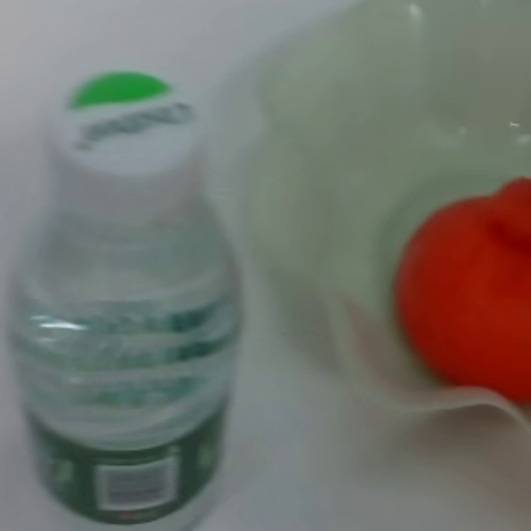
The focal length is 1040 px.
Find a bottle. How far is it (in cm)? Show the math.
Location: (126, 280)
Opposite edges: (11, 309), (239, 309)
Span in the image = 239 - 11 = 228 px
Real span ~ 5.5 cm
Distance = focal length * real span / span in the image = 1040 * 5.5 / 228 = 25.1 cm
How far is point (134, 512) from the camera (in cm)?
30.7
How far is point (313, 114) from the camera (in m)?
0.41
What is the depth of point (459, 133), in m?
0.46
